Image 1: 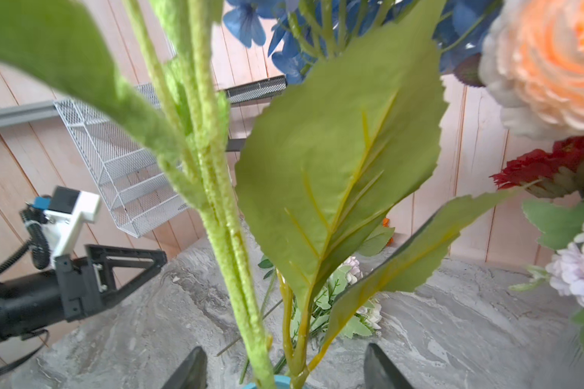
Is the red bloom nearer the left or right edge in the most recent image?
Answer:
right
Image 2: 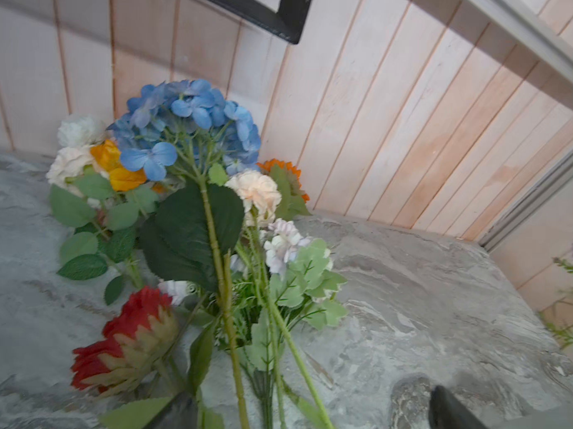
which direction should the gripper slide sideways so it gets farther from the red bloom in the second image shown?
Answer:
right
